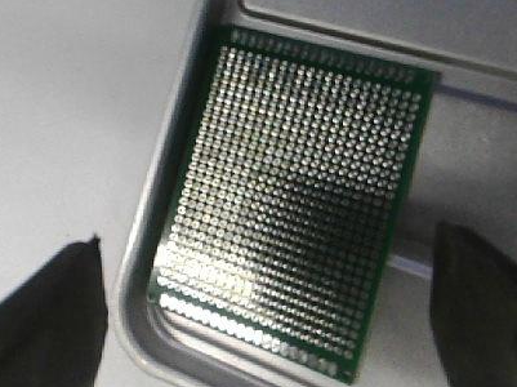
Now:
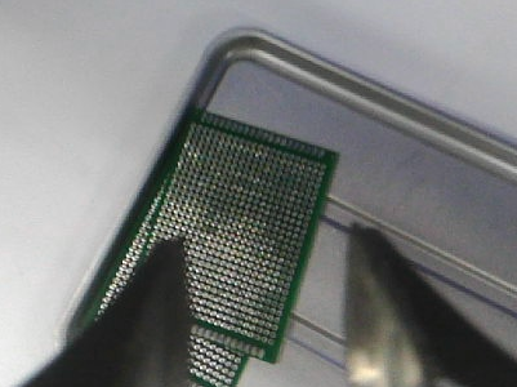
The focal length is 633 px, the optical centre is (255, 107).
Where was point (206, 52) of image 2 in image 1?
out of view
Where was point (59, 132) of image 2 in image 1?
[78, 51]
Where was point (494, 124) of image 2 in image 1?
out of view
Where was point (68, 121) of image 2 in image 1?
[85, 35]
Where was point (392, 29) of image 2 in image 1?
out of view
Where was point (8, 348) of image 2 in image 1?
hidden
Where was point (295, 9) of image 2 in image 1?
out of view
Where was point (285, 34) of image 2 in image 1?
out of view
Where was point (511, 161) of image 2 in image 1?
out of view
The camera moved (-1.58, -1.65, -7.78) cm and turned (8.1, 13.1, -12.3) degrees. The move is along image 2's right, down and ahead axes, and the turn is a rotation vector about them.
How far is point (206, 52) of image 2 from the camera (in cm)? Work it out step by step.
Same point in image 1: out of view, so can't triangulate
Depth: about 25.4 cm
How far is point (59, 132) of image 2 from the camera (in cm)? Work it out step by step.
Same point in image 1: (78, 51)
Lens distortion: small
Corrected for the turn = (78, 51) rotated by (-8.1, -13.1, 12.3) degrees = (-81, 83)
Parallax in x = -81 - 59 = -140 px
Pixels from centre = -81 - 255 = -336 px
Depth = (focal length * move right - pixels from centre * move ahead) / parallax = (633 * (-1.58) - (-336) * (-7.78)) / (-140) = (-1000.14 - 2614.08) / (-140) = -3614.22 / (-140) = 25.8 cm
